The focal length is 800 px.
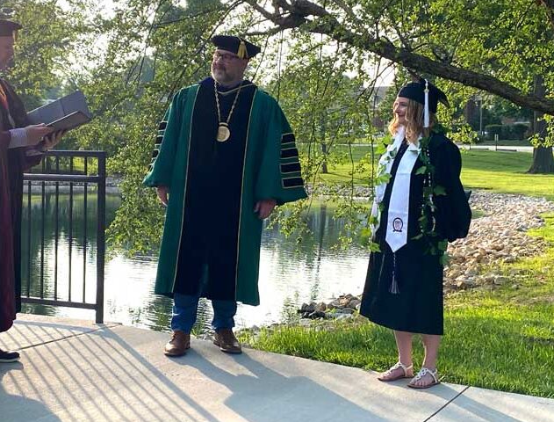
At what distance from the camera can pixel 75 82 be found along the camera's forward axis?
32.1 ft

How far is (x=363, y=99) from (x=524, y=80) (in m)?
3.41

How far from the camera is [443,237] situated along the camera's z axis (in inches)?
179

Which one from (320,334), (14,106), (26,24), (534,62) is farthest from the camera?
(534,62)

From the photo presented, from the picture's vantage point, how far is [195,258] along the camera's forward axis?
524 centimetres

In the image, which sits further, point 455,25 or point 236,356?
point 455,25

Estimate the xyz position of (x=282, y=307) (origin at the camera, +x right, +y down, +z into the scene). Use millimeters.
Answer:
(81, 1480, 12282)

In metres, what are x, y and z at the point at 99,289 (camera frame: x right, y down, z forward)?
(-1.32, 0.59, 5.93)

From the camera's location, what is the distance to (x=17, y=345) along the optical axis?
5.25 meters

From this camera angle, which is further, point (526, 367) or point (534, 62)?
point (534, 62)

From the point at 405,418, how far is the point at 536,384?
116cm

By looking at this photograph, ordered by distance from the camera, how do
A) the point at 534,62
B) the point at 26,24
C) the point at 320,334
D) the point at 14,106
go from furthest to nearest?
the point at 534,62
the point at 26,24
the point at 320,334
the point at 14,106

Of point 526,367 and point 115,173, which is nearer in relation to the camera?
point 526,367

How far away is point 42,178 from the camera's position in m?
6.02

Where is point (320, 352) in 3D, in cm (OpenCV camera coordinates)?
(29, 96, 541)

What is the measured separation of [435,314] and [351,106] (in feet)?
10.4

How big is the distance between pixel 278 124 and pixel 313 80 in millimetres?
2465

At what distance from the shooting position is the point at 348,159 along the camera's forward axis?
7.92m

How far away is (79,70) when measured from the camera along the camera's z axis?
8719mm

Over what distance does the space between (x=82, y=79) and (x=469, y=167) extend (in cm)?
3657

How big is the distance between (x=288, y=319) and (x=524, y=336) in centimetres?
474

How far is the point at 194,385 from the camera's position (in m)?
4.57

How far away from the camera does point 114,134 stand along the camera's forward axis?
27.3 feet
